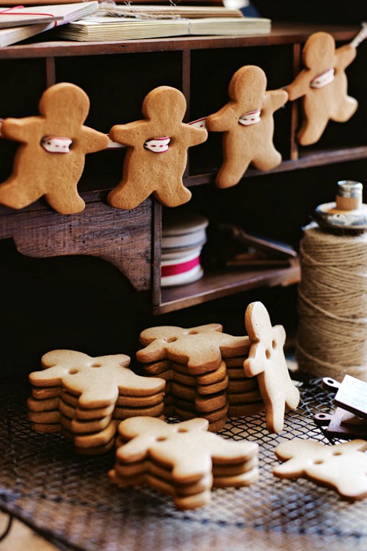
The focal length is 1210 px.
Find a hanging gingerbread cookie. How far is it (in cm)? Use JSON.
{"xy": [247, 125], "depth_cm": 95.0}
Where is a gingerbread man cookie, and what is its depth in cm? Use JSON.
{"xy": [93, 377], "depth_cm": 86.4}
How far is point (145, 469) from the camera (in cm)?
80.5
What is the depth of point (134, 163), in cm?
89.1
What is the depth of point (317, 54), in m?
0.991
